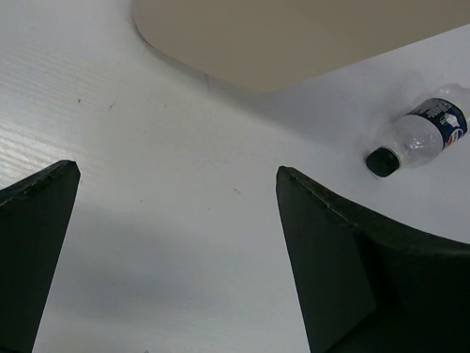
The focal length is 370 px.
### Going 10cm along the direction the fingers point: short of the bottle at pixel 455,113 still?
yes

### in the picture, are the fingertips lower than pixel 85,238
no

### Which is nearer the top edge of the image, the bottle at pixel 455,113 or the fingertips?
the bottle at pixel 455,113

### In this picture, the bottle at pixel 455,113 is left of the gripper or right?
right

